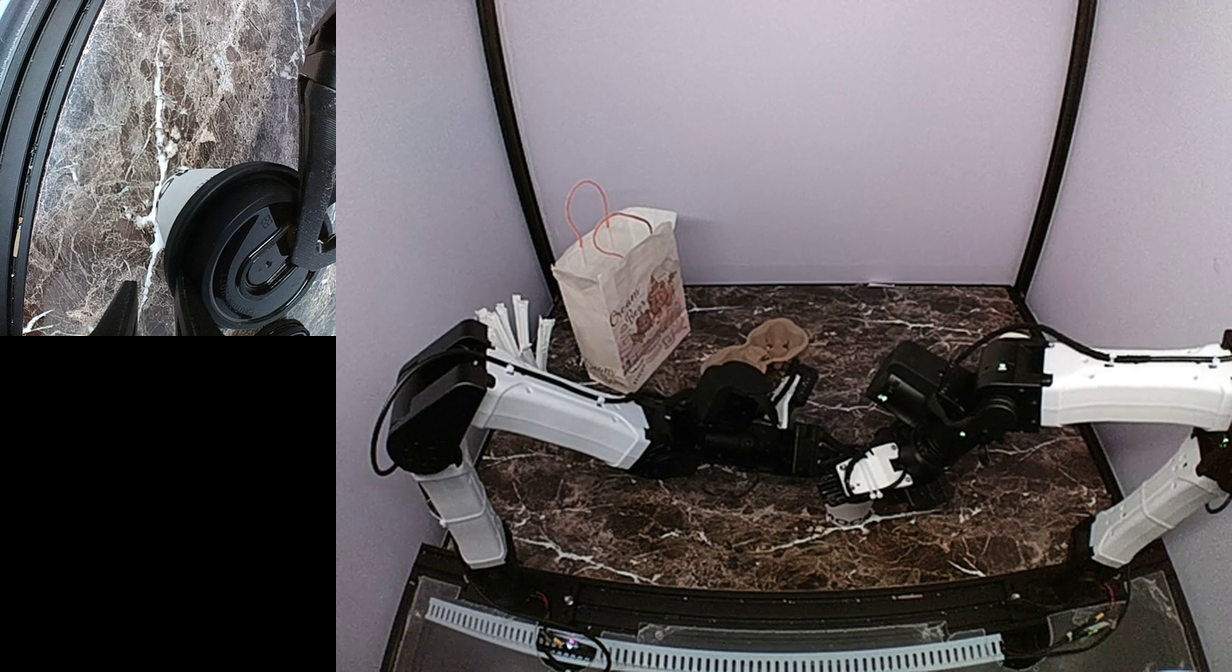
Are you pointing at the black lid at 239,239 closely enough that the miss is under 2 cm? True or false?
false

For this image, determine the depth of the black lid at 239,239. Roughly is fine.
9 cm

